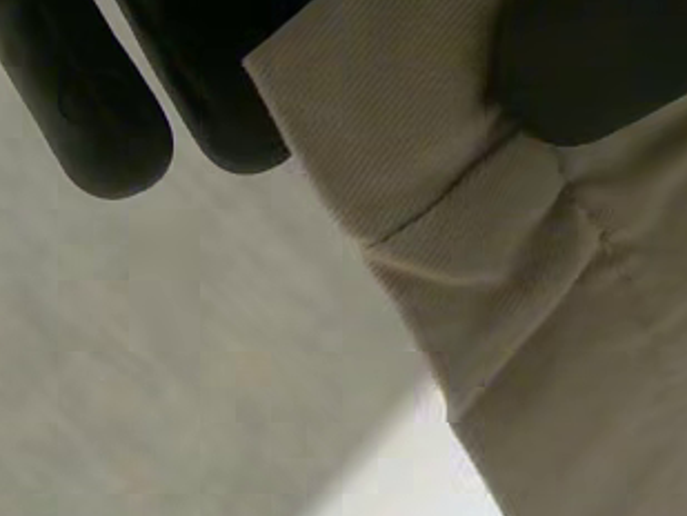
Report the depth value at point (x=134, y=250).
724 millimeters
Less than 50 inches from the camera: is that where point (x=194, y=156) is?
Yes
